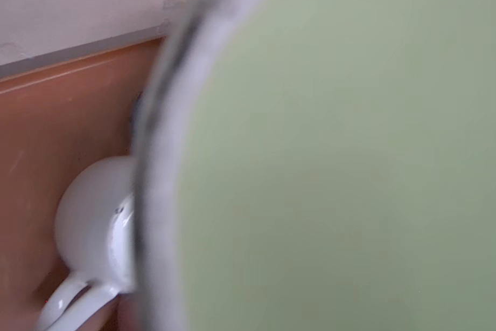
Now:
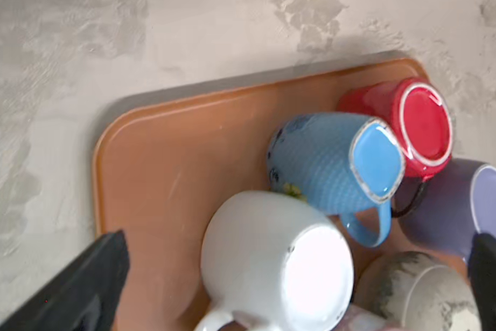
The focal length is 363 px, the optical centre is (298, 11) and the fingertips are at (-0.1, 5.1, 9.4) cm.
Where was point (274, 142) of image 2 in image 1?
[135, 105]
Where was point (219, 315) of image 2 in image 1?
[73, 285]
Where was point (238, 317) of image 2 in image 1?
[88, 282]
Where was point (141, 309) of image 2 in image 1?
out of view
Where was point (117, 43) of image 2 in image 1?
out of view
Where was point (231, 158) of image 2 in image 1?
[86, 128]
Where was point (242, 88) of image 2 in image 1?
[93, 54]
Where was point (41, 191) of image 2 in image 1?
out of view
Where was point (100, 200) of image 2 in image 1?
out of view
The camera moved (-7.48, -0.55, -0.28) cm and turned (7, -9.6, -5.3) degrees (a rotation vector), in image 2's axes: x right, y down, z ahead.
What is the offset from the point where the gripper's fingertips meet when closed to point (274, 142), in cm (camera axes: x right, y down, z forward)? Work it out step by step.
Same point in image 1: (135, 105)
Lens distortion: small
With the camera's turn undone = (135, 105) rotated by (-7, 9.6, 5.3) degrees = (190, 134)
Shift in x = 190 − 274 = -84 px
Pixels from centre = 190 − 298 = -108 px
Depth = (focal length × move right − pixels from centre × move ahead) ÷ shift = (363 × (-7.48) − (-108) × (-0.28)) ÷ (-84) = (-2715.24 − 30.24) ÷ (-84) = -2745.48 ÷ (-84) = 32.7 cm
Right of the camera ≈ -2.1 cm
Down from the camera ≈ 11.0 cm
From the fingertips = (right, down, depth) − fingertips = (-2.1, 11.0, 32.7) − (-0.1, 5.1, 9.4) = (-2.0, 5.9, 23.3) cm
Would closing now pinch that exact spot? no
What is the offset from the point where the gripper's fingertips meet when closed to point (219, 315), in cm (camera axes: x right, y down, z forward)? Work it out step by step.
Same point in image 1: (73, 285)
Lens distortion: small
With the camera's turn undone = (73, 285) rotated by (-7, 9.6, 5.3) degrees = (107, 310)
Shift in x = 107 − 219 = -112 px
Pixels from centre = 107 − 298 = -191 px
Depth = (focal length × move right − pixels from centre × move ahead) ÷ shift = (363 × (-7.48) − (-191) × (-0.28)) ÷ (-112) = (-2715.24 − 53.48) ÷ (-112) = -2768.72 ÷ (-112) = 24.7 cm
Right of the camera ≈ -5.3 cm
Down from the camera ≈ 19.4 cm
From the fingertips = (right, down, depth) − fingertips = (-5.3, 19.4, 24.7) − (-0.1, 5.1, 9.4) = (-5.2, 14.3, 15.3) cm
Would closing now pinch that exact spot? no
